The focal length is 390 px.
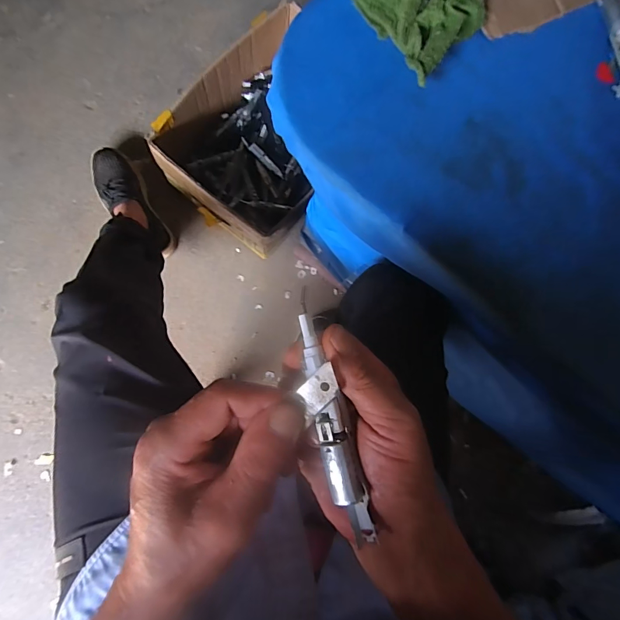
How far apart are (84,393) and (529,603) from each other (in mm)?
911

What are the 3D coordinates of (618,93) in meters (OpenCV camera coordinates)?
(0.294, -0.207, 0.356)

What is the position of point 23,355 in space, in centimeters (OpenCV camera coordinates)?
(-60.7, 9.5, 86.8)

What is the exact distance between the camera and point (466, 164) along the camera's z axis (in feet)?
1.09

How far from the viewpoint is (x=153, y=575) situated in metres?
0.21

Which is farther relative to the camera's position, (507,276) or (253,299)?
(253,299)

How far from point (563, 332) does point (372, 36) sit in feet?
1.01

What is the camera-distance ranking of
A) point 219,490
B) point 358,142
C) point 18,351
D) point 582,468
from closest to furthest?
point 219,490
point 358,142
point 582,468
point 18,351

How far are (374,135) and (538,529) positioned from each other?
37.07 inches

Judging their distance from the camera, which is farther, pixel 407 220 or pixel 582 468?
pixel 582 468

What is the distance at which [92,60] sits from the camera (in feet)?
3.02

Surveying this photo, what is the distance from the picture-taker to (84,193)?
2.973ft

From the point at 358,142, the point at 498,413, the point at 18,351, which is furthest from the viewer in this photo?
the point at 18,351

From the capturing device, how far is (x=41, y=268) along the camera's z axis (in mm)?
884

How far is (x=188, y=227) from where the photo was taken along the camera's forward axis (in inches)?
36.83

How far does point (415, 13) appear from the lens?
0.31 metres

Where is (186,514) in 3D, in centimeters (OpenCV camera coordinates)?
(-6.1, 10.2, 20.6)

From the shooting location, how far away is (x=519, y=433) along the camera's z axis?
611 millimetres

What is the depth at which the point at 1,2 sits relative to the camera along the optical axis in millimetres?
914

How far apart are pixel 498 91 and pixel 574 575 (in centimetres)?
96.1

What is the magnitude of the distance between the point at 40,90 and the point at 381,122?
953 millimetres

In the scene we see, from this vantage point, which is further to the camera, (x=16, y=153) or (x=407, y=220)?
(x=16, y=153)

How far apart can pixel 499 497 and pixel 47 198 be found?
122.5cm
